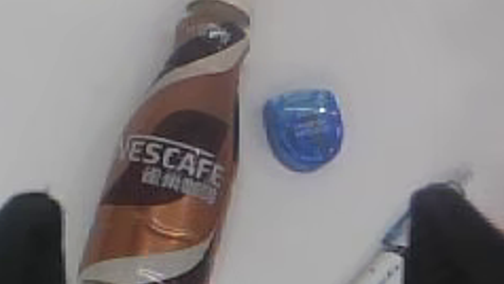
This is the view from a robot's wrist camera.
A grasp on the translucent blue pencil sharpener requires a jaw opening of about 3.8 centimetres.
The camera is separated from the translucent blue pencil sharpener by 51.4 centimetres.
